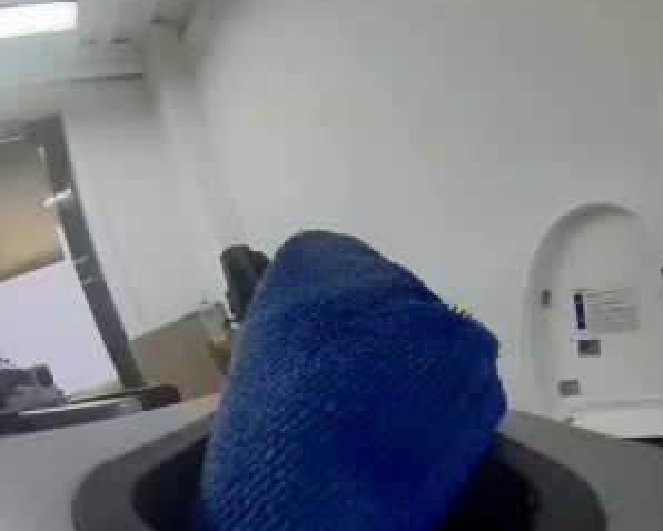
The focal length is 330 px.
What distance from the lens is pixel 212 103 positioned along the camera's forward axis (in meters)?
1.757

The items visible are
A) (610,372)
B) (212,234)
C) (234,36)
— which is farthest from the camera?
(212,234)

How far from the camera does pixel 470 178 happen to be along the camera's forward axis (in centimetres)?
89.0

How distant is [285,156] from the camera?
1.440m

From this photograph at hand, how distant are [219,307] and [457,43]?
5.456ft

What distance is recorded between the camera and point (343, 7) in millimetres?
954

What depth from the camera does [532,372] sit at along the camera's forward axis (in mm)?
732

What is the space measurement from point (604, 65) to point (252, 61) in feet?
4.659

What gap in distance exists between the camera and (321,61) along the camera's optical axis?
1115 millimetres

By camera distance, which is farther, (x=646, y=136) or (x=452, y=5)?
(x=452, y=5)

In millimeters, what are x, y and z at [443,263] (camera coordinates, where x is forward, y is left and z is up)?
(1066, -366, 2)

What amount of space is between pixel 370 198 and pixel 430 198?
245 millimetres

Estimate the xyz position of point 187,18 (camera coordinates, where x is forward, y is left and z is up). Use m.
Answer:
(1.774, 0.978, 1.609)

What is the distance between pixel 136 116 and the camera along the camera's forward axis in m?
1.929

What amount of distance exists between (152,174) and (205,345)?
3.748 feet

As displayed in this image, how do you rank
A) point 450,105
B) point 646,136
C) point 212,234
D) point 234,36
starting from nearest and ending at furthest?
point 646,136 < point 450,105 < point 234,36 < point 212,234

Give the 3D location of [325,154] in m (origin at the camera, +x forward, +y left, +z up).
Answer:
(1.267, 0.023, 0.435)

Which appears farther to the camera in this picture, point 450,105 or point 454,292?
point 454,292

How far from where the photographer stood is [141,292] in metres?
1.905

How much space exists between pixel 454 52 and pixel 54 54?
2.436m

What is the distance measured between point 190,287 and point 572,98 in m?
2.116

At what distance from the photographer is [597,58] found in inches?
20.75

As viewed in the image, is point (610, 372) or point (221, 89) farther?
point (221, 89)
